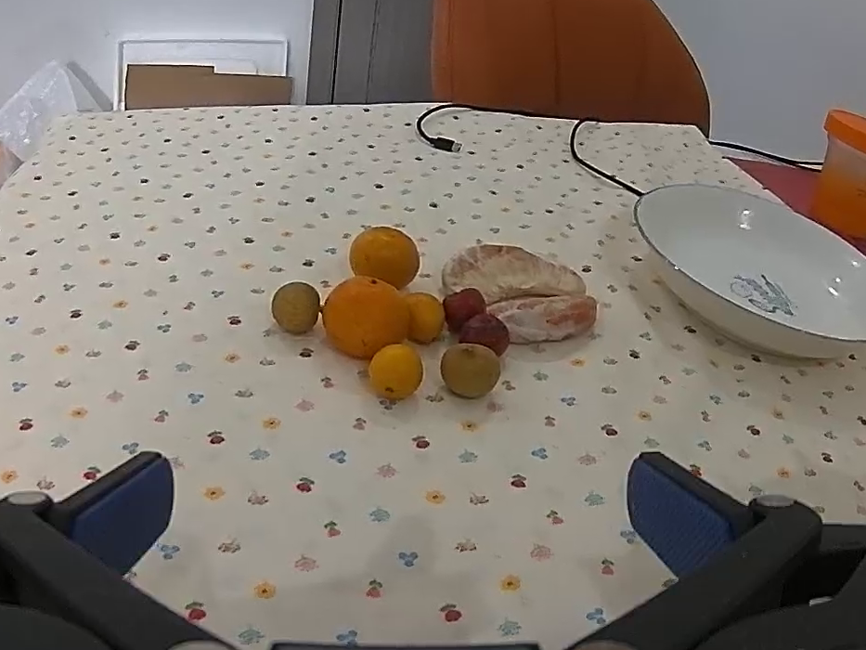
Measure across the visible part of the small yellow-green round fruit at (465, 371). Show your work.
Physical span: about 2.8 cm
Edges: (441, 371), (500, 371)
Span in the image = 500 - 441 = 59 px
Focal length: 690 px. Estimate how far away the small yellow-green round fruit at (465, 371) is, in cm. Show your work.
Distance = focal length * physical span / span in the image = 690 * 2.8 / 59 = 32.7 cm
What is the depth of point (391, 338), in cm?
33.8
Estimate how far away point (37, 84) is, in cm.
150.5
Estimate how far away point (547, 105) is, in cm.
88.7
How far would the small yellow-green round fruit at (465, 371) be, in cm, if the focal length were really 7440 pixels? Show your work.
Distance = focal length * physical span / span in the image = 7440 * 2.8 / 59 = 353.1 cm
